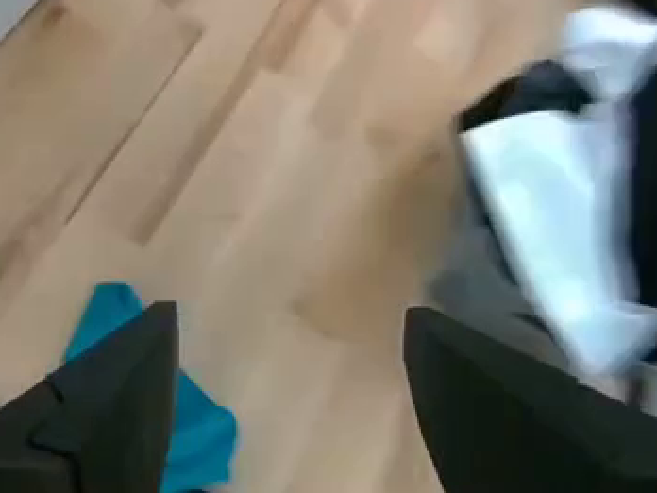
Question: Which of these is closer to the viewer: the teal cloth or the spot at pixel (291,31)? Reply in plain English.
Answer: Of the two, the teal cloth and the spot at pixel (291,31), the one nearest the camera is the teal cloth.

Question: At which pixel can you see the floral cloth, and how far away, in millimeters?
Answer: I can't spot any floral cloth.

